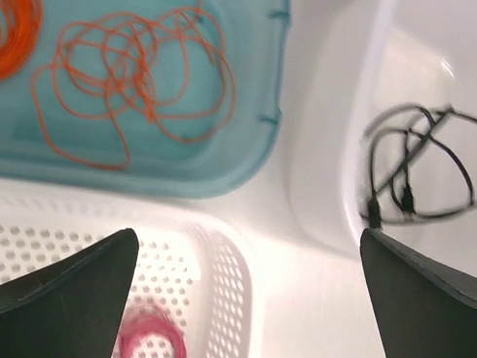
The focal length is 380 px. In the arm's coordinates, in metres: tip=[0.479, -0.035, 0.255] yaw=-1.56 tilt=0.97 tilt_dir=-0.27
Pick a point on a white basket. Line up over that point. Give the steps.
White basket: at (14, 228)
Where the gripper would land: (173, 219)
Gap right in the image ≈ -0.125 m
Gap up in the image ≈ -0.008 m
Image right, in the arm's axes = (cos(yaw), sin(yaw)) = (cos(-1.56), sin(-1.56)) = (0.011, -1.000)
Image up, in the arm's axes = (-sin(yaw), cos(yaw)) = (1.000, 0.011)
Move = gap right × image right + gap up × image up = -0.125 × (0.011, -1.000) + (-0.008) × (1.000, 0.011) = (-0.009, 0.125) m
Goal = tip + move = (0.479, -0.035) + (-0.009, 0.125) = (0.470, 0.090) m
Distance to move = √((-0.009)² + 0.125²) = 0.125 m
Lined up before moving (within 0.02 m)? 0.125 ≥ 0.02, so no
